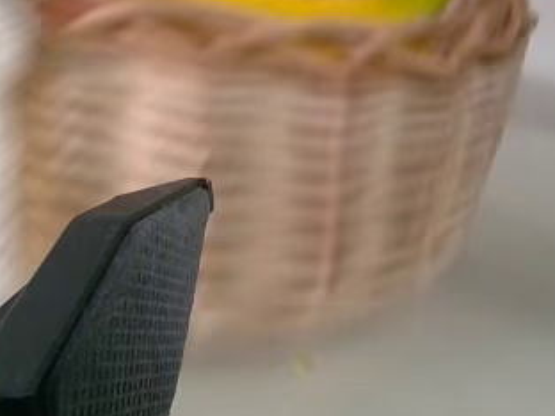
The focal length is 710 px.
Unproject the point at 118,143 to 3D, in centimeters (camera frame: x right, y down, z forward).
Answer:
(-3.7, -1.6, 17.2)

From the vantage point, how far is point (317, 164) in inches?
7.07

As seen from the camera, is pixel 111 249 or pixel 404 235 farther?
pixel 404 235

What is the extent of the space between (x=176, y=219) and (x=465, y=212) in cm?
17.0

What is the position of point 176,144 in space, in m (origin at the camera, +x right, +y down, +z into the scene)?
(-0.023, -0.015, 0.171)

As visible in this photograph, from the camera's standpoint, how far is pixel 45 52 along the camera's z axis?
159mm

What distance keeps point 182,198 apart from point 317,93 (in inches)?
3.00

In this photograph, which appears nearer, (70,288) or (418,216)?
(70,288)

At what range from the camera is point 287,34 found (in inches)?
6.36

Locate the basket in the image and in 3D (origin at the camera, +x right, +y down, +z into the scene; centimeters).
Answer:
(258,169), at (-0.4, -1.0, 17.8)

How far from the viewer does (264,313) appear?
21.4cm

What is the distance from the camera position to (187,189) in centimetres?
10.1

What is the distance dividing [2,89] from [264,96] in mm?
58

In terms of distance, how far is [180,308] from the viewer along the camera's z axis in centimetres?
9.6

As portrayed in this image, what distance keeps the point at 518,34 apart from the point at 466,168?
0.046m

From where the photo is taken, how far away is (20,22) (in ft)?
0.518

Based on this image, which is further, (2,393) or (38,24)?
(38,24)

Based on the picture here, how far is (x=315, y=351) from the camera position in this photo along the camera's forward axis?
0.826ft
